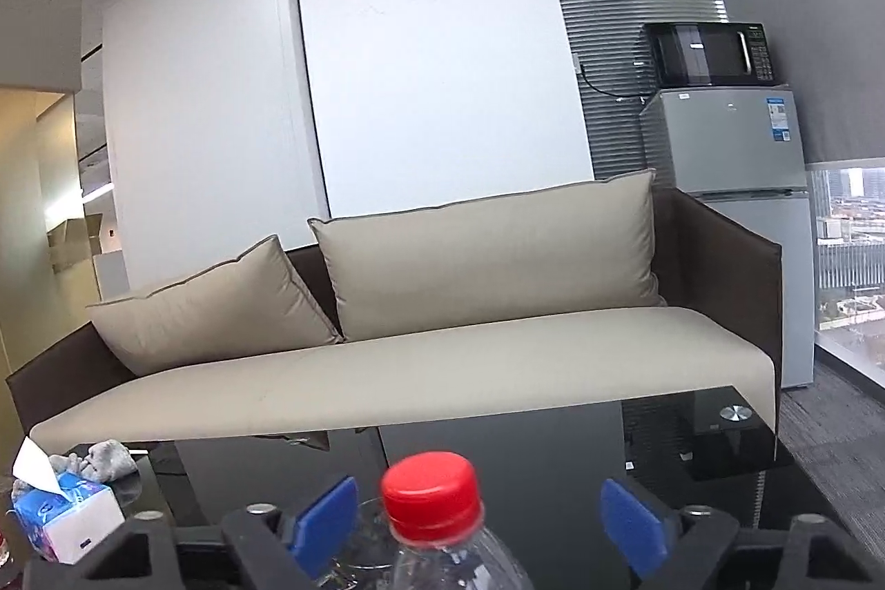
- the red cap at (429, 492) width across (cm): 3
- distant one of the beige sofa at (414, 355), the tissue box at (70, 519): beige sofa
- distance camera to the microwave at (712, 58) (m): 1.41
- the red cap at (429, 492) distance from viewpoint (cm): 17
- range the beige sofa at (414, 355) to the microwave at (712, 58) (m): 1.44
